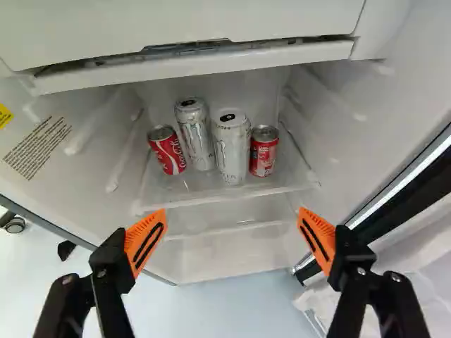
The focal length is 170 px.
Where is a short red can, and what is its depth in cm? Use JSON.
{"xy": [166, 149], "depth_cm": 34.0}
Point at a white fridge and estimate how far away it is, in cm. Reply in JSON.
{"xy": [211, 271], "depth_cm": 59.9}
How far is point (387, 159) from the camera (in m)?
0.209
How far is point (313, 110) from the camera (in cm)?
34.5
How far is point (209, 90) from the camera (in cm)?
44.2
